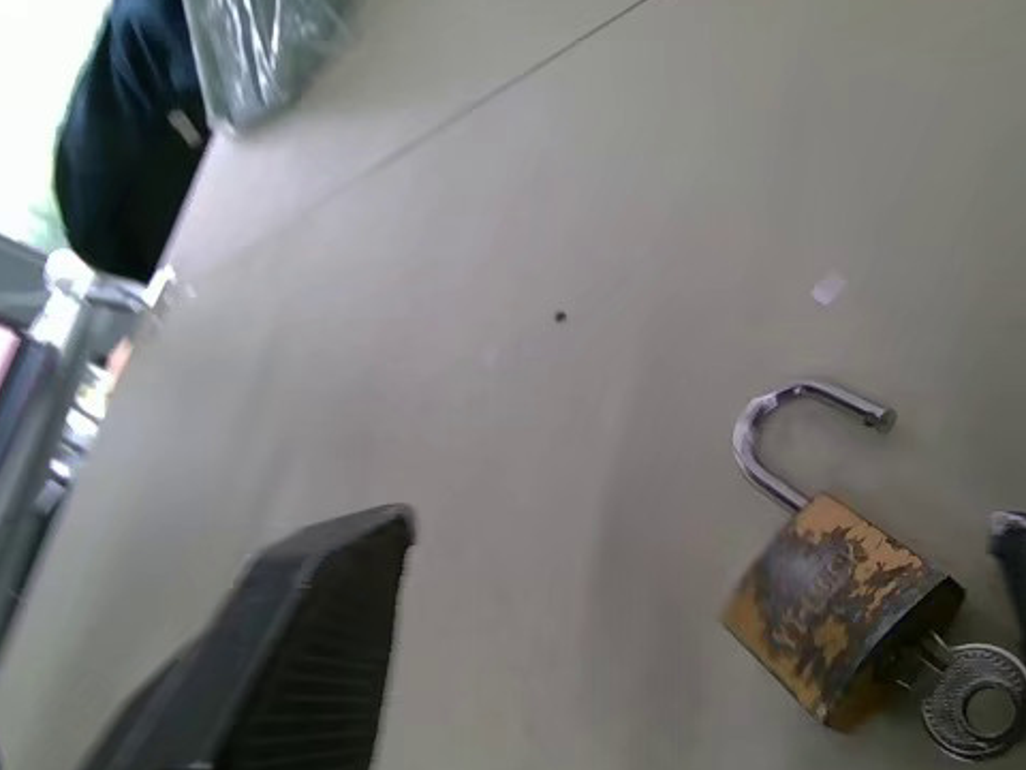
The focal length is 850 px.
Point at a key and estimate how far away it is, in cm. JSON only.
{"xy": [971, 700], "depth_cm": 9.5}
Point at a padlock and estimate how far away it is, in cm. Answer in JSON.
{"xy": [838, 606], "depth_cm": 10.0}
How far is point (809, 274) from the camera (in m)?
0.142
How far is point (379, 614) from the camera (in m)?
0.087
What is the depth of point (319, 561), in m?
0.075
